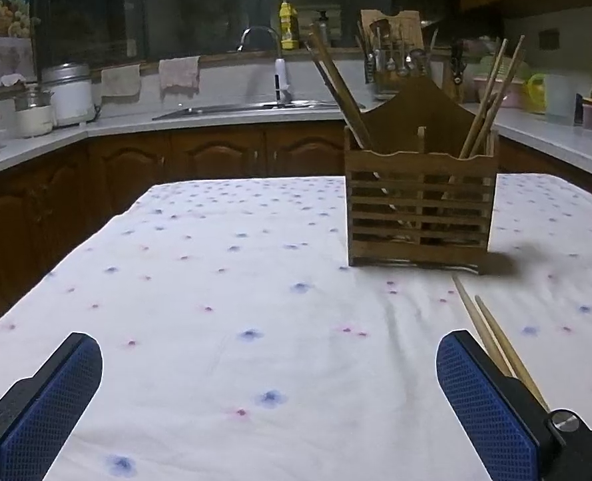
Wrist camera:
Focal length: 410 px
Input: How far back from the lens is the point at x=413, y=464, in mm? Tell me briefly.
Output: Roughly 188 millimeters from the viewpoint.
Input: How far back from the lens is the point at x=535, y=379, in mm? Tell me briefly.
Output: Roughly 233 millimeters from the viewpoint.
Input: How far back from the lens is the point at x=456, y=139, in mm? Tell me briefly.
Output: Roughly 393 millimeters from the viewpoint.
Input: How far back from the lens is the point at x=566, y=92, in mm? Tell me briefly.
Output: Roughly 1043 millimeters from the viewpoint.
